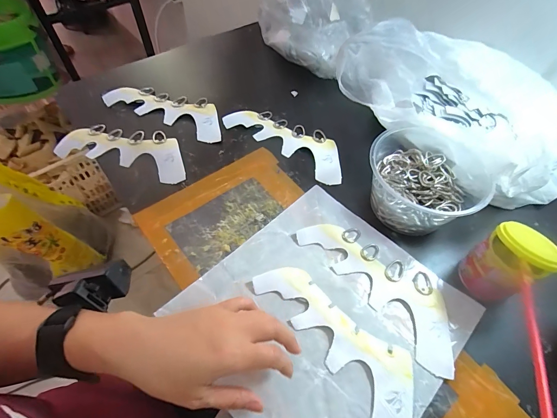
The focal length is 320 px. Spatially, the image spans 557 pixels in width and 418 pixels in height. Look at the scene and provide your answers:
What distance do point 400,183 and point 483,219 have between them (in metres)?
0.143

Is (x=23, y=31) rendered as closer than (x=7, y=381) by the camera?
No

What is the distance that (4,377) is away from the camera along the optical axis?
0.955 ft

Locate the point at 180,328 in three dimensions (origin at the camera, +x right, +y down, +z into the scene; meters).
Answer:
(-0.081, 0.099, 0.266)

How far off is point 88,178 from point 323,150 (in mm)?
1009

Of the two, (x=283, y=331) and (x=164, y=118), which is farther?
(x=164, y=118)

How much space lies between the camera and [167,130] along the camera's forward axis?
535mm

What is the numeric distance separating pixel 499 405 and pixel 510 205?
0.273m

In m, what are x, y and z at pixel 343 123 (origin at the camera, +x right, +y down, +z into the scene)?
(0.115, -0.153, 0.574)

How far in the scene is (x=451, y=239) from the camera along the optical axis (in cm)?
43.8

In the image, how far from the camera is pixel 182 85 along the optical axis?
706 mm

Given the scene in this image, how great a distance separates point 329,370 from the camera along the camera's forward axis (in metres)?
0.331

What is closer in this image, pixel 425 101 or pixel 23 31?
pixel 425 101

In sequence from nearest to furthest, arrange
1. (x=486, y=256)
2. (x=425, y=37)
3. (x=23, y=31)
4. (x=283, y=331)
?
1. (x=283, y=331)
2. (x=486, y=256)
3. (x=425, y=37)
4. (x=23, y=31)

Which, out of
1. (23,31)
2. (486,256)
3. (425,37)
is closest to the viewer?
(486,256)

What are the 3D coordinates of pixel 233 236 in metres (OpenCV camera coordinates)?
(-0.059, 0.035, 0.417)

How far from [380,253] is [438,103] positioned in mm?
297

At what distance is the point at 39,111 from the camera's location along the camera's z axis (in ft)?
4.782

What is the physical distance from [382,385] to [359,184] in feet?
0.888

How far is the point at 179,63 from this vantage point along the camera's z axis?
2.223 ft

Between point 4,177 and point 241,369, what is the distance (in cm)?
89.5

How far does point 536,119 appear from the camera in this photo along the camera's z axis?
1.380ft

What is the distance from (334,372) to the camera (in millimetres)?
330
